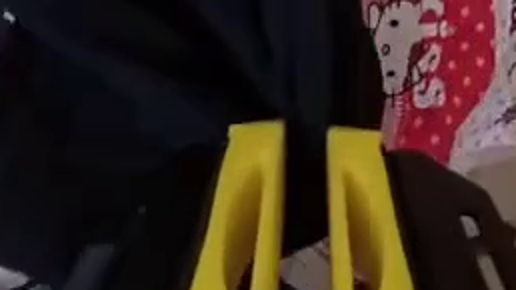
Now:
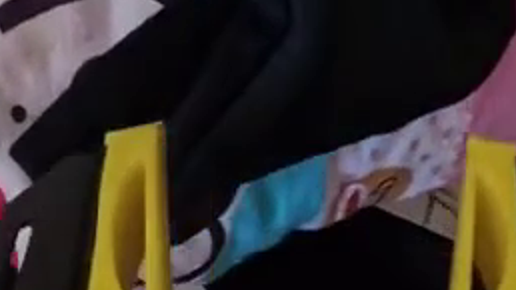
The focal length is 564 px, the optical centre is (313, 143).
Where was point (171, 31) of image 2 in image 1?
[2, 81]
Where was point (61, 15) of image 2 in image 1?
out of view
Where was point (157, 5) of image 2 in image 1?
out of view
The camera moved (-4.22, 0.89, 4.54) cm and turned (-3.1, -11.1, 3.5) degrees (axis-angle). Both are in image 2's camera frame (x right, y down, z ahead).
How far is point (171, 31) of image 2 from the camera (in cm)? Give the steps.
Match in image 1: (2, 81)
Lens distortion: too large to triangulate
Depth by eye ≈ 21.3 cm
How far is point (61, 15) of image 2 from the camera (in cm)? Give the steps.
Match in image 1: out of view, so can't triangulate
Depth by eye ≈ 20.0 cm
